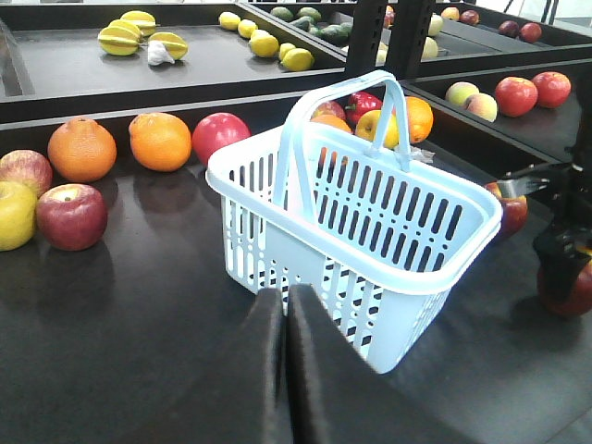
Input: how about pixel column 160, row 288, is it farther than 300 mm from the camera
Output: yep
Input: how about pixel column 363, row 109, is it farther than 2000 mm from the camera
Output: nope
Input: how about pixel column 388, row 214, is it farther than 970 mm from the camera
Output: nope
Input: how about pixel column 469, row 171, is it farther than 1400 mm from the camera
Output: nope
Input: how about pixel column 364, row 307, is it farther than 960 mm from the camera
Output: nope
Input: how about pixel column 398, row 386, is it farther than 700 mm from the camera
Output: nope
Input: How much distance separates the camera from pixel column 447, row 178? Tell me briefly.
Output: About 494 mm.
